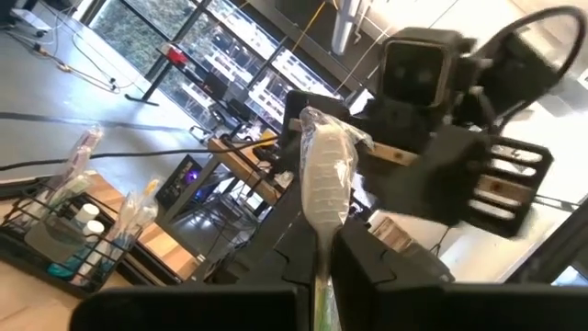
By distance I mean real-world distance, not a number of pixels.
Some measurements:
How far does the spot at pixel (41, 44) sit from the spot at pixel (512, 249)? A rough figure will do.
605 cm
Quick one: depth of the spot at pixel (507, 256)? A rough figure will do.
363 cm
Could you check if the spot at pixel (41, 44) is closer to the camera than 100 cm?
Nope
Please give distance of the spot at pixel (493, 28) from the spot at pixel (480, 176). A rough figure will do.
363 cm
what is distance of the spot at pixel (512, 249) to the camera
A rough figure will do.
363 cm
